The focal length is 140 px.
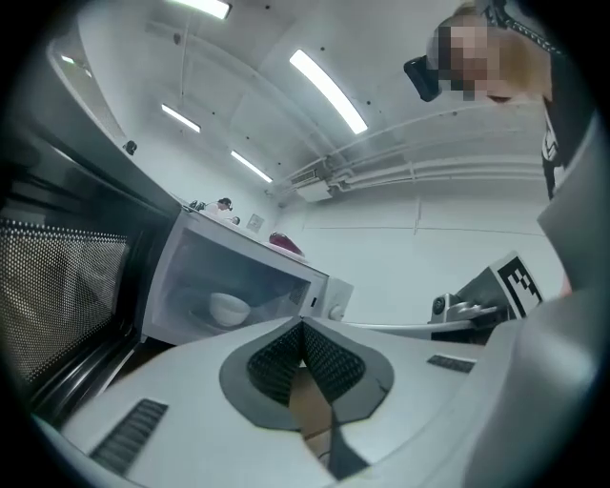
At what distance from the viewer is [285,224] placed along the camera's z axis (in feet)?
14.578

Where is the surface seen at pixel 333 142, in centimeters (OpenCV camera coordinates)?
(54.0, -198.3, 240.7)

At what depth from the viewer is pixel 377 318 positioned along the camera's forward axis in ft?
5.230

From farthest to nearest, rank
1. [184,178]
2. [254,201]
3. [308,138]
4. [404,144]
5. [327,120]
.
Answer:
[254,201]
[184,178]
[308,138]
[327,120]
[404,144]

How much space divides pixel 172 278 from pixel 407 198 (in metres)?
2.790

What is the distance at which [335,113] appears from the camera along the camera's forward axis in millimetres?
1866

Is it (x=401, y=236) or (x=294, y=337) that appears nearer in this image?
(x=294, y=337)

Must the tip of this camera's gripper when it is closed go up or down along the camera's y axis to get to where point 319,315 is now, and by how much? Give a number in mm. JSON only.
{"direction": "down", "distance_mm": 113}

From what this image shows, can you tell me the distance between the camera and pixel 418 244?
5.387ft

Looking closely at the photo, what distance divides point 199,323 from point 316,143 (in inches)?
126.01

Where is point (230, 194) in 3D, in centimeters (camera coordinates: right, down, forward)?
(-224.2, -150.9, 390.5)

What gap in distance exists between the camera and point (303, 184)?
10.492ft

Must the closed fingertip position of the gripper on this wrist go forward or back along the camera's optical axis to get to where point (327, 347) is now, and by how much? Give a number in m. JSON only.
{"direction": "back", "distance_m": 0.037}

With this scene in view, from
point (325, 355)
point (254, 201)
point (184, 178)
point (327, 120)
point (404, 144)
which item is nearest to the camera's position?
point (325, 355)

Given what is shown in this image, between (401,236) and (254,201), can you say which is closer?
(401,236)

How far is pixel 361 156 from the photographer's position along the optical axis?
2.467 m

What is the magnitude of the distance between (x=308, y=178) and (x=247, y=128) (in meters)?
1.925

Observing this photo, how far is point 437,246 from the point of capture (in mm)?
1459

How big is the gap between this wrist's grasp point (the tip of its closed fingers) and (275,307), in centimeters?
32.1

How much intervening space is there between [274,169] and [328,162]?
5.931 feet

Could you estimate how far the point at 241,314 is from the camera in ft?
0.895

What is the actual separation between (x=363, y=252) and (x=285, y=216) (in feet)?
10.287

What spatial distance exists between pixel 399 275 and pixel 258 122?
3863mm

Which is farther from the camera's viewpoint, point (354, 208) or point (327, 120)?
point (354, 208)

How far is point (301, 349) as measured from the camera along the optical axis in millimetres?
95

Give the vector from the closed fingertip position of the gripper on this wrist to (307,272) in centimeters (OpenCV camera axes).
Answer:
(-0.3, 0.8, 21.2)

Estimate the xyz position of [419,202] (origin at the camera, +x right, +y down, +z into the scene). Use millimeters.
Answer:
(1790, -667, 1853)
